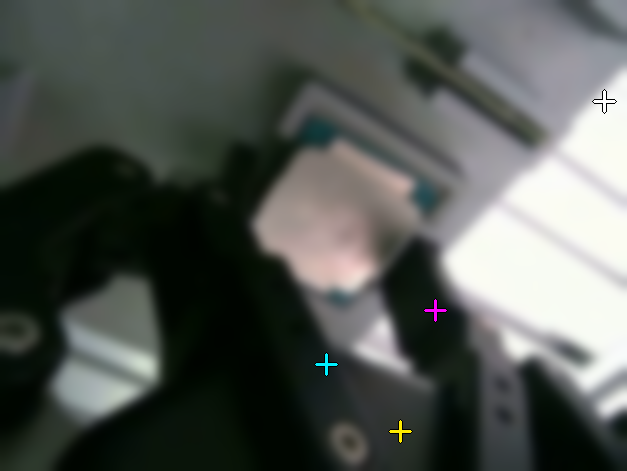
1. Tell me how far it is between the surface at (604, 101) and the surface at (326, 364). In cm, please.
13.1 centimetres
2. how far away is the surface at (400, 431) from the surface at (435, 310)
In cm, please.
5.2 centimetres
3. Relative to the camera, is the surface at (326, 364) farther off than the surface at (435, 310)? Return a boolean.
false
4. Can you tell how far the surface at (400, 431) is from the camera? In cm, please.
7.7 centimetres
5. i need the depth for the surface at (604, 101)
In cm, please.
14.9 centimetres
